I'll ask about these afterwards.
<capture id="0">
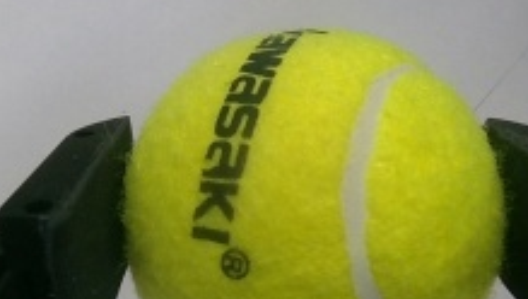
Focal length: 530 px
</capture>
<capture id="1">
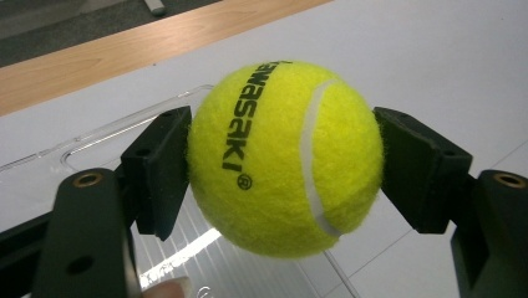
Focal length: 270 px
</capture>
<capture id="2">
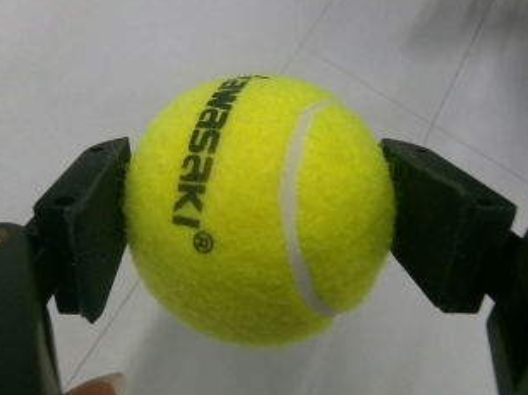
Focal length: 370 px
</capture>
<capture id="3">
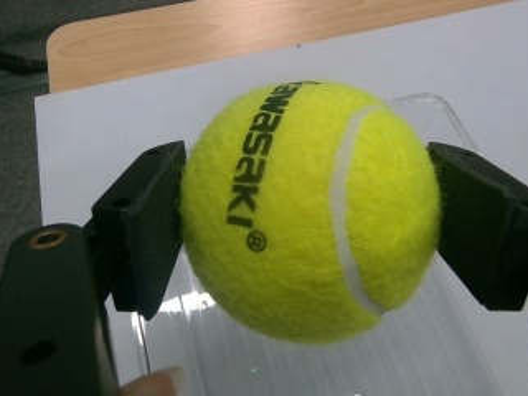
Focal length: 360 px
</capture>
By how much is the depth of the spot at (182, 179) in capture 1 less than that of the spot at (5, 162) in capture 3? 39.0 inches
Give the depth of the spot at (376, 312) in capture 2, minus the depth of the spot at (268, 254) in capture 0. 4.5 inches
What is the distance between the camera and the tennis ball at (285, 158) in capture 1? about 3.0 inches
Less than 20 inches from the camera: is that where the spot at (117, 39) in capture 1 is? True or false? true
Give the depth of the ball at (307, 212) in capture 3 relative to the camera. about 3.0 inches
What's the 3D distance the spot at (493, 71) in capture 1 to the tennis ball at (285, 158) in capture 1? about 16.7 inches
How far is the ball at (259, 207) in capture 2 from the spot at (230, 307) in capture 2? about 0.9 inches
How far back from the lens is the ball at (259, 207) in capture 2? about 3.0 inches
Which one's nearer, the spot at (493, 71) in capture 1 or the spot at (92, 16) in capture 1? the spot at (493, 71) in capture 1
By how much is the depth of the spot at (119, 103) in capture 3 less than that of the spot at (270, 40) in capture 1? 3.3 inches
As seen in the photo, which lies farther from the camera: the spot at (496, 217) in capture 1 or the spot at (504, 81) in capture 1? the spot at (504, 81) in capture 1
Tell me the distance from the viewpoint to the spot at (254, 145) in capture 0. about 3.2 inches
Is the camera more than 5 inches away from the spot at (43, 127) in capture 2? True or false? true
